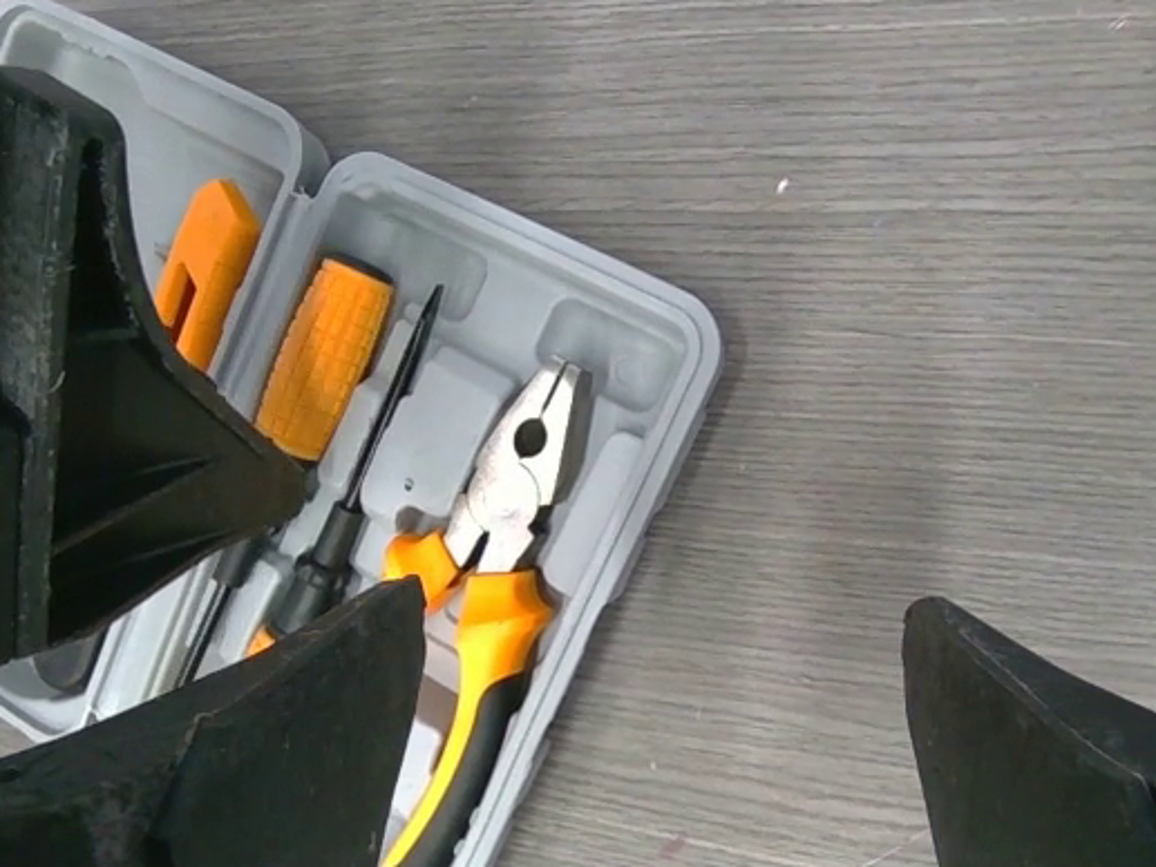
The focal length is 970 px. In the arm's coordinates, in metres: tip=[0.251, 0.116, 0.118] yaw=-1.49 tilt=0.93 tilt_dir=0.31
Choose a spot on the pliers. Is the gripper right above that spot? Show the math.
Pliers: pixel (479, 555)
Going straight down, the gripper lands at: (783, 573)
Offset right in the image ≈ -0.078 m
Offset up in the image ≈ 0.004 m
Image right, in the arm's axes = (cos(yaw), sin(yaw)) = (cos(-1.49), sin(-1.49)) = (0.081, -0.997)
Image up, in the arm's axes = (-sin(yaw), cos(yaw)) = (0.997, 0.081)
Move = offset right · image right + offset up · image up = -0.078 · (0.081, -0.997) + 0.004 · (0.997, 0.081) = (-0.002, 0.078) m
Goal = tip + move = (0.251, 0.116) + (-0.002, 0.078) = (0.249, 0.194) m
Distance to move = √((-0.002)² + 0.078²) = 0.078 m
Lined up (within 0.02 m)? 0.078 ≥ 0.02, so no
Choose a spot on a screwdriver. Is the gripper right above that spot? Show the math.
Screwdriver: pixel (320, 568)
Going straight down, the gripper lands at: (783, 573)
Offset right in the image ≈ -0.124 m
Offset up in the image ≈ 0.000 m
Image right, in the arm's axes = (cos(yaw), sin(yaw)) = (cos(-1.49), sin(-1.49)) = (0.081, -0.997)
Image up, in the arm's axes = (-sin(yaw), cos(yaw)) = (0.997, 0.081)
Move = offset right · image right + offset up · image up = -0.124 · (0.081, -0.997) + 0.000 · (0.997, 0.081) = (-0.010, 0.124) m
Goal = tip + move = (0.251, 0.116) + (-0.010, 0.124) = (0.241, 0.240) m
Distance to move = √((-0.010)² + 0.124²) = 0.124 m
Lined up (within 0.02 m)? 0.124 ≥ 0.02, so no
